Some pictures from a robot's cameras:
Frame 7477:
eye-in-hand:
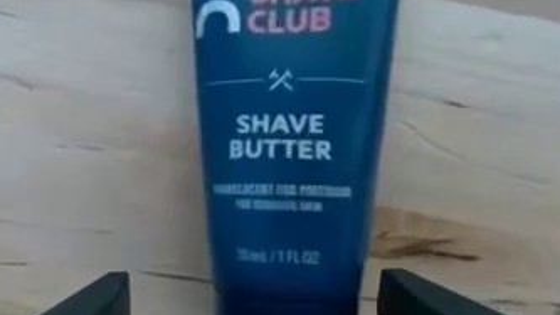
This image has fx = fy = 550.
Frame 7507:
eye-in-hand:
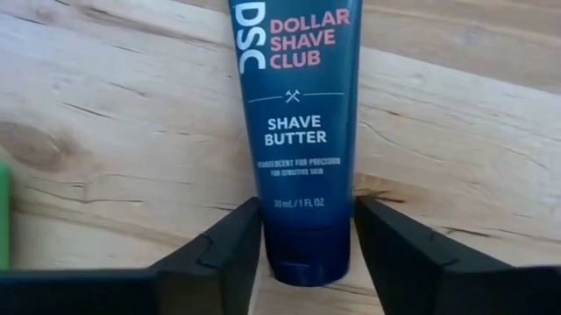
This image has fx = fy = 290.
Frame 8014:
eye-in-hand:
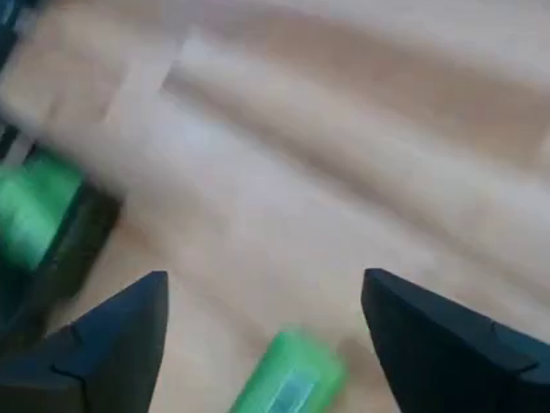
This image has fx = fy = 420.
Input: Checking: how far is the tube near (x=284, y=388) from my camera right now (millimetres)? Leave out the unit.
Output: 196
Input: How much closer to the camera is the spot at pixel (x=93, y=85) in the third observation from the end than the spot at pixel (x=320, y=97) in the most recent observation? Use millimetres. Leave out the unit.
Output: 124
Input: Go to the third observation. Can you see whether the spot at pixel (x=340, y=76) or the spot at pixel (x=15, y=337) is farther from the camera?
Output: spot at pixel (x=15, y=337)
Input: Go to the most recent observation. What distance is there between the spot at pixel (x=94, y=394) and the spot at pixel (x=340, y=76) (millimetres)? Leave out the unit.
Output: 220
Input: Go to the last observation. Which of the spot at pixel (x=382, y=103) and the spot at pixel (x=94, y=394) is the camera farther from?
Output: spot at pixel (x=382, y=103)
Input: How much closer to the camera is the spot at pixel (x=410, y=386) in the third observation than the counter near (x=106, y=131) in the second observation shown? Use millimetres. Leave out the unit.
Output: 26
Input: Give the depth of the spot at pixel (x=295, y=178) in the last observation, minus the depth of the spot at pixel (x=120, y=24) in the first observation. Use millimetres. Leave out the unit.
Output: 121
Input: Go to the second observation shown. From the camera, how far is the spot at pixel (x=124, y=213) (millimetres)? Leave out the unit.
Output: 120
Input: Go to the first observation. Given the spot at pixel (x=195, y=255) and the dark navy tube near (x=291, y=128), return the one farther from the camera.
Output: spot at pixel (x=195, y=255)
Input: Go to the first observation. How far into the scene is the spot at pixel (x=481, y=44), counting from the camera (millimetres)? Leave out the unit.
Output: 123
